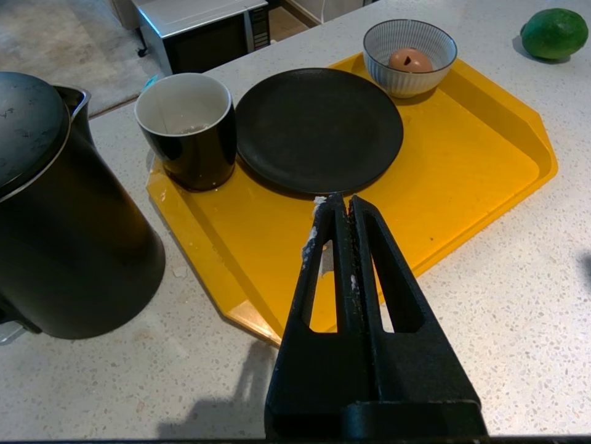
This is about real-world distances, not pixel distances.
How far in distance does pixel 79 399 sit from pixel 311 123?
367 millimetres

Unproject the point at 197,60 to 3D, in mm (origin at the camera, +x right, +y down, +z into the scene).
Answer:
(-421, -701, 1765)

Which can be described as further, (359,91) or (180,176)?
(359,91)

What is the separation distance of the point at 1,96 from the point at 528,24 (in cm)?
64.2

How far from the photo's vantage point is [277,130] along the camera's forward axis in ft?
1.586

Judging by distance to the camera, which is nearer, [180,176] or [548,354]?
[548,354]

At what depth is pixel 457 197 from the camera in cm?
44.2

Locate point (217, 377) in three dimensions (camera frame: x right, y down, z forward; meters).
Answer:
(-0.066, 0.132, 0.342)

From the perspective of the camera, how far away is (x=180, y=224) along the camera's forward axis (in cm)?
39.4

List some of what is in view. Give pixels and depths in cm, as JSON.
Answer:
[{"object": "tall matte black kettle", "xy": [26, 203], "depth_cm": 24.0}, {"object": "yellow plastic tray", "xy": [469, 155], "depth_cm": 47.6}]

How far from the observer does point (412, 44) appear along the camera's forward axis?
0.532 meters

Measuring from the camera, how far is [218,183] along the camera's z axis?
442 mm

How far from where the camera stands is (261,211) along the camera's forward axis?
43.4 centimetres

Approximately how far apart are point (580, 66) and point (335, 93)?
1.233ft

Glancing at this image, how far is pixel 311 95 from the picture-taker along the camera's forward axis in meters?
0.515

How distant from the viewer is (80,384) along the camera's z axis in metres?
0.341

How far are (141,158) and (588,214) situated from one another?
512 millimetres
